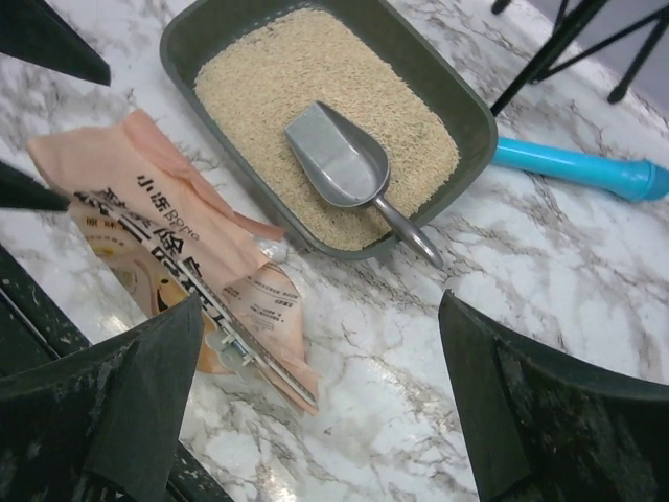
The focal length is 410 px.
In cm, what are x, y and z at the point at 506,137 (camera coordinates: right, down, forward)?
(21.5, -14.7, 51.9)

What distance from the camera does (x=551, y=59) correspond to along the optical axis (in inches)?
19.29

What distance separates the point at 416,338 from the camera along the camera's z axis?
17.62 inches

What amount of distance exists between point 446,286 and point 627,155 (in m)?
0.309

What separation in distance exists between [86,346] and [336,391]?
0.265 m

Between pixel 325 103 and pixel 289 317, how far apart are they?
0.269 metres

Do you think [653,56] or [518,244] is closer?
[518,244]

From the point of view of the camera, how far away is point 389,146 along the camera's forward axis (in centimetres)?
46.5

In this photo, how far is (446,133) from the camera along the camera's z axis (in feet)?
1.657

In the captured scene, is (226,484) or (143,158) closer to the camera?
(143,158)

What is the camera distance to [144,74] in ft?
1.641

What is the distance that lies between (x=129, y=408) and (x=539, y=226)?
49.9cm

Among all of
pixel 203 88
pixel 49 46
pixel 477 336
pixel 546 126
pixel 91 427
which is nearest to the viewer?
pixel 91 427

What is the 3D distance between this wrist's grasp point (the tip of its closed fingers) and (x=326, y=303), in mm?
302

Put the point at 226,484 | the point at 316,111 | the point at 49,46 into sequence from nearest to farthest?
the point at 49,46
the point at 226,484
the point at 316,111

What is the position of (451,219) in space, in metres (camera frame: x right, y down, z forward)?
(0.134, -0.040, 0.485)

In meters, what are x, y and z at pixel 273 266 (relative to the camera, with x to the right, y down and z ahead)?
(-0.061, 0.012, 0.389)

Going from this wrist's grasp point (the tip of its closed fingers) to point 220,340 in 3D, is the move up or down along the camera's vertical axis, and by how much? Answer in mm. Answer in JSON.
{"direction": "down", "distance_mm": 42}

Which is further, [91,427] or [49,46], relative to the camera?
[49,46]

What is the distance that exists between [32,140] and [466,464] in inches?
18.68

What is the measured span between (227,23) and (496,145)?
1.150 feet

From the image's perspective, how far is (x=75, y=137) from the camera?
301 mm

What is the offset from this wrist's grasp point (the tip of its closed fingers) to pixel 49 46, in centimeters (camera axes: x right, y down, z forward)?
(-14.3, -12.7, 6.1)

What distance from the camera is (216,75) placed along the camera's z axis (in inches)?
19.73

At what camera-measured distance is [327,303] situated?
0.449m

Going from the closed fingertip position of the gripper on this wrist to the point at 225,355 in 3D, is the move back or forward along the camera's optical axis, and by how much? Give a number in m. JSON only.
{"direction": "forward", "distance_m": 0.137}

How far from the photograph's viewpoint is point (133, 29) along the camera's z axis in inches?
20.26
